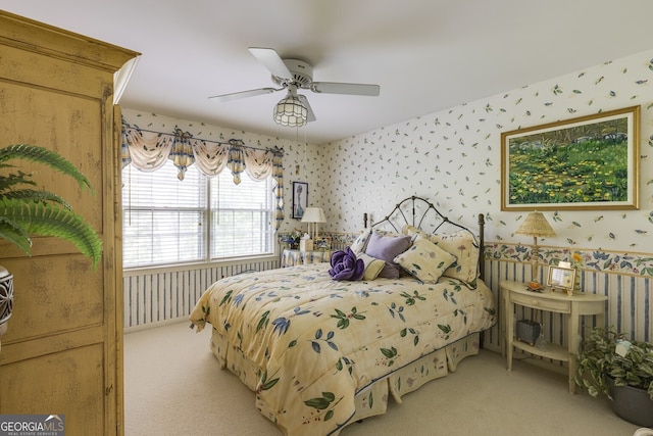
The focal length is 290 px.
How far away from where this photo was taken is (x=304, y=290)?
2.39 meters

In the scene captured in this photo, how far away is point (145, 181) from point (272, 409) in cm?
312

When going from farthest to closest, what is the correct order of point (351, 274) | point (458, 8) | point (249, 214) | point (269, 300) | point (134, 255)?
1. point (249, 214)
2. point (134, 255)
3. point (351, 274)
4. point (269, 300)
5. point (458, 8)

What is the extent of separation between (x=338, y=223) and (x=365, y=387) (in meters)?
3.26

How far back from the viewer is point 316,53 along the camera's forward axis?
2.23m

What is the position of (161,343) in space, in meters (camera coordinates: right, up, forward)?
(-1.77, -1.34, 3.16)

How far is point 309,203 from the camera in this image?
5.12m

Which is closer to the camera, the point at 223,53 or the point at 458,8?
the point at 458,8

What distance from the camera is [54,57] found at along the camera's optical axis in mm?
1050

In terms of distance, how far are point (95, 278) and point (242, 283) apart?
1534 mm

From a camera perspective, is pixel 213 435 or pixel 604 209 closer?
pixel 213 435

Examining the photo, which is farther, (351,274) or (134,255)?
(134,255)

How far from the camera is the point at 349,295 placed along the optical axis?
2203 millimetres

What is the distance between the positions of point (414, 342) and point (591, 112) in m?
2.40

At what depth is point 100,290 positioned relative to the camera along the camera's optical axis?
3.74 ft

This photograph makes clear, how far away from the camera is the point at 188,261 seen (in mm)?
3928

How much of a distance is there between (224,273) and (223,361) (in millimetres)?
1754

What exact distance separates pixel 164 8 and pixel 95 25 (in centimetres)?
55

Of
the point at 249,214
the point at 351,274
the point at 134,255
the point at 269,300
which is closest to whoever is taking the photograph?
the point at 269,300

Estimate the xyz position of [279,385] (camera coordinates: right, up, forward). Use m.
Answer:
(-0.27, -0.94, 1.66)

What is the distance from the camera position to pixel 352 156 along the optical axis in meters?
4.64

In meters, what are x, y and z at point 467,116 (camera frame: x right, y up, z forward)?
(1.55, 1.11, 3.24)

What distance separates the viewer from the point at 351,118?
3805 mm
